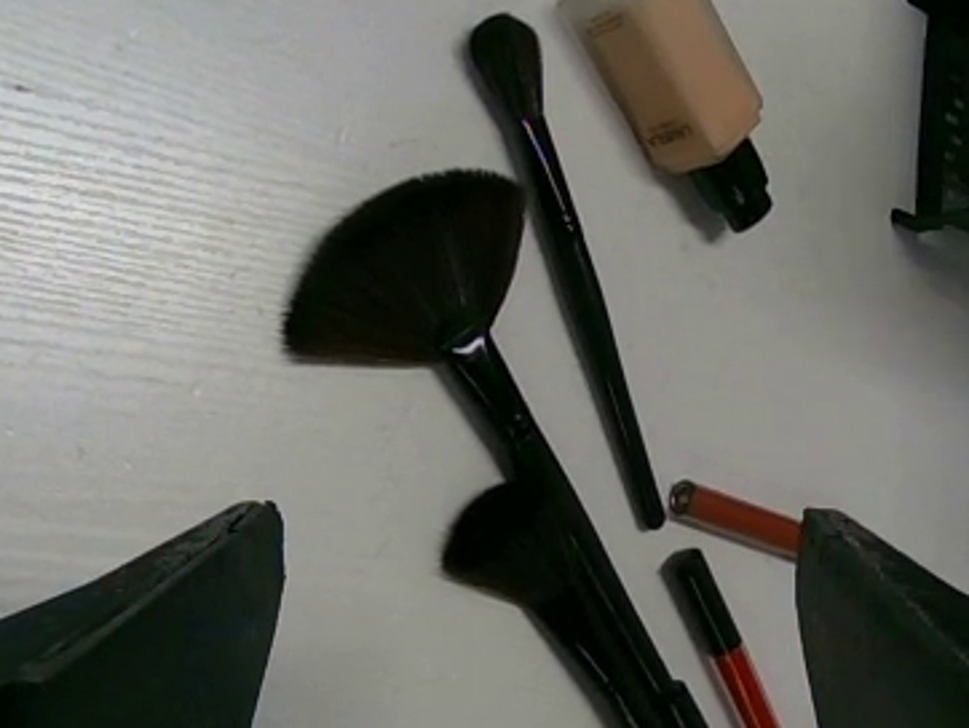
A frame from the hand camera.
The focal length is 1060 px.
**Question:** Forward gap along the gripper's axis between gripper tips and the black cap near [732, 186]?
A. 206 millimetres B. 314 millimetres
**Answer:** A

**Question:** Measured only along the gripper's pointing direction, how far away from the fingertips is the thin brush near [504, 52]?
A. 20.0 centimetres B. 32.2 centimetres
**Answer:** A

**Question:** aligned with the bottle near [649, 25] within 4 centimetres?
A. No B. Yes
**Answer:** A

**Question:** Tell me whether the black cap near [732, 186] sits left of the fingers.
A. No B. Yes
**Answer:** A

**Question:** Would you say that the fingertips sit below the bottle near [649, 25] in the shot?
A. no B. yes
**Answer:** B

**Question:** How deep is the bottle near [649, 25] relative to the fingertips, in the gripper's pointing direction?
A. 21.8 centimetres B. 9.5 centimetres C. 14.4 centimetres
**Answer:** A

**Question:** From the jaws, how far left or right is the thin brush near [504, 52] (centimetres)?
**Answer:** Left by 1.6 centimetres.

